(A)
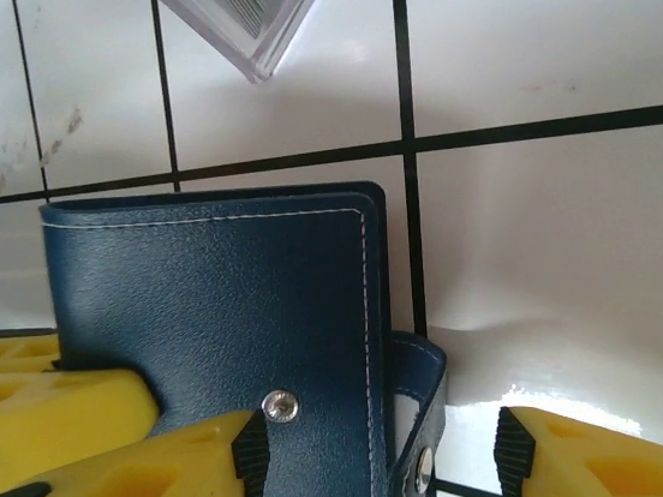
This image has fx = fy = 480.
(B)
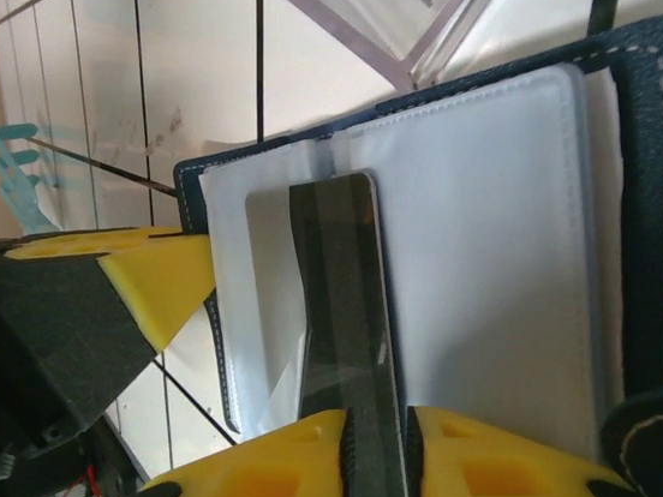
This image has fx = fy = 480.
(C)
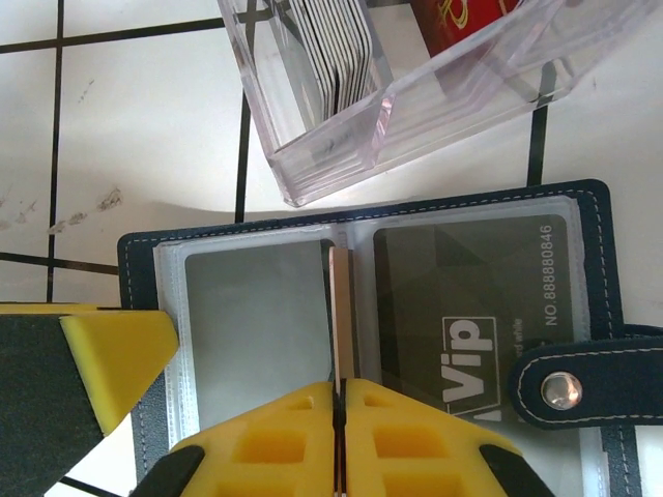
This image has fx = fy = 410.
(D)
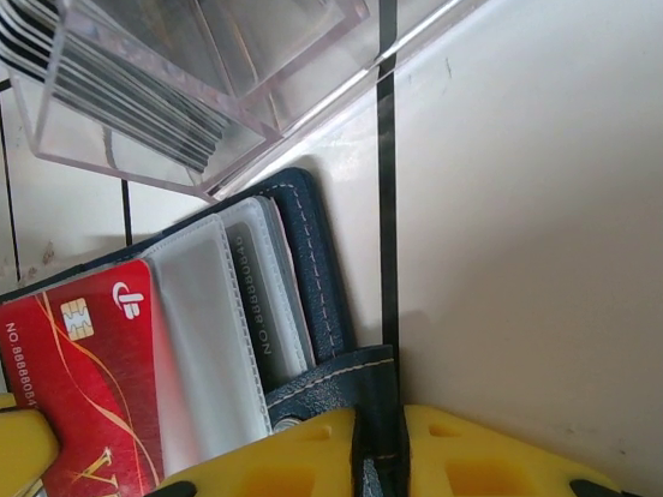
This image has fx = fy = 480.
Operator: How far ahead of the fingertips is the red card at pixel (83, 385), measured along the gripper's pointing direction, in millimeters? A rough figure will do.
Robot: around 35 mm
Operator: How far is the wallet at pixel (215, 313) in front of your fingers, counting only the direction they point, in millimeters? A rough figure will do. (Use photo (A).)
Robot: around 22 mm
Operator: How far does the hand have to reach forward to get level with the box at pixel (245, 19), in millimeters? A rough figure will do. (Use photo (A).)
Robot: around 80 mm
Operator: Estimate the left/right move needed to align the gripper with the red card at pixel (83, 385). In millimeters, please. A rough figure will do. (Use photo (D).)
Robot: left by 84 mm
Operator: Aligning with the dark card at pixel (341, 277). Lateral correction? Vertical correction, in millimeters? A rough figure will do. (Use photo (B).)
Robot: left by 9 mm / up by 18 mm
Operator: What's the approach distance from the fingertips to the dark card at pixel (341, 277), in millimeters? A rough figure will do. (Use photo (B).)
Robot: around 30 mm
